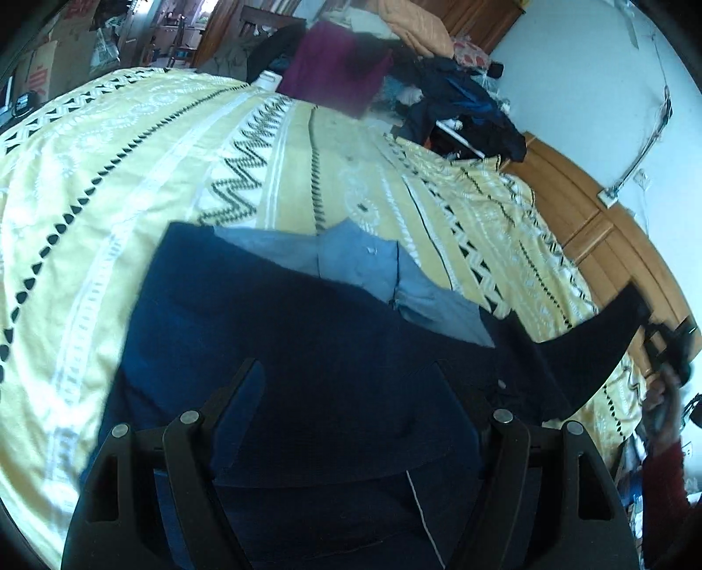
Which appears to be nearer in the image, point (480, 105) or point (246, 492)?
point (246, 492)

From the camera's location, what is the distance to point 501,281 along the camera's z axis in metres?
0.61

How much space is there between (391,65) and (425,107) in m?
0.31

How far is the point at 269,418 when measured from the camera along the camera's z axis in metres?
0.17

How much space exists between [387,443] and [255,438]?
0.11 metres

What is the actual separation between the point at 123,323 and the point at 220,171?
281 millimetres

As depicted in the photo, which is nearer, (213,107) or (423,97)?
(213,107)

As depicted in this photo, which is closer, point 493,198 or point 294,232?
point 294,232

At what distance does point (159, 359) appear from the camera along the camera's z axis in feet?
0.52

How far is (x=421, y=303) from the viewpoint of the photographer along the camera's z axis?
374 millimetres

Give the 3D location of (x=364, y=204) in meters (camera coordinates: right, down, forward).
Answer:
(0.029, -0.170, 0.497)

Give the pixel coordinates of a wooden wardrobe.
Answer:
[583, 219]

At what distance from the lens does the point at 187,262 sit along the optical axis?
0.22 meters

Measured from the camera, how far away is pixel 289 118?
0.64 m

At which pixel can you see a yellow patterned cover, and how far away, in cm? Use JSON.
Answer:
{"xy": [130, 184], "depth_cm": 24.1}

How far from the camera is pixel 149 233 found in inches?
8.77

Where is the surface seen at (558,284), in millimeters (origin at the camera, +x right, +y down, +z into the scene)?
(697, -29, 698)

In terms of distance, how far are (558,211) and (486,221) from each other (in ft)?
1.88

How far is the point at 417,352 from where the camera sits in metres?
0.28

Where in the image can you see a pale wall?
(571, 65)
